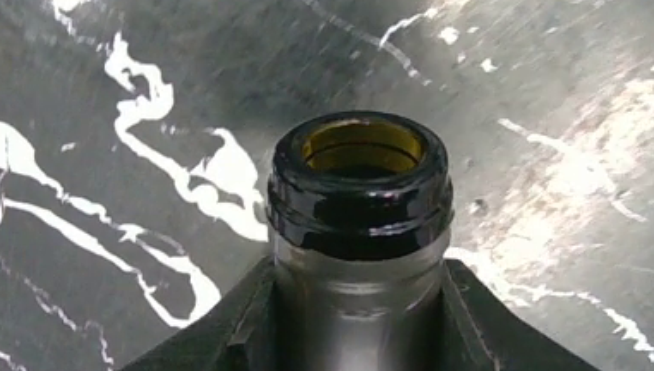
**How far does the wine bottle at (359, 270) lie from the point of view of this shot?**
Roughly 11.1cm.

**Depth estimate for the surface at (486, 258), please.**
Roughly 21.7cm.

**Can you estimate how far the wine bottle at (359, 270) is from the surface at (193, 335)?**
Roughly 2.6cm.

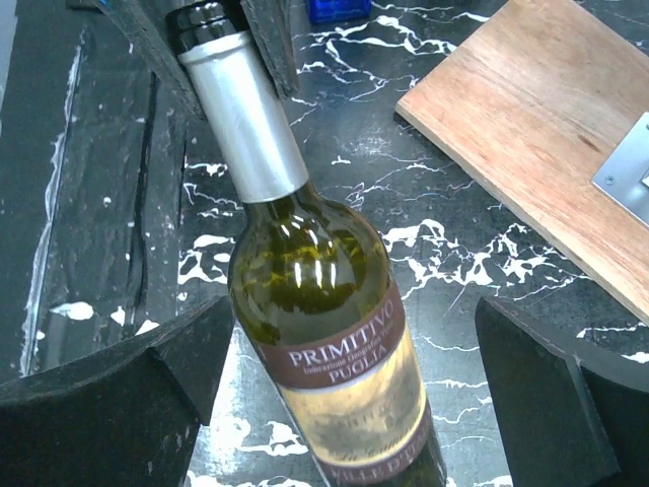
**How far does the board at (558, 133) lie from the point of view of this shot?**
Roughly 37.7cm.

**Depth estimate for the surface at (195, 347), please.**
Roughly 11.8cm.

**Can you estimate how far the board at (558, 133) is from the surface at (350, 258)?**
Roughly 30.4cm.

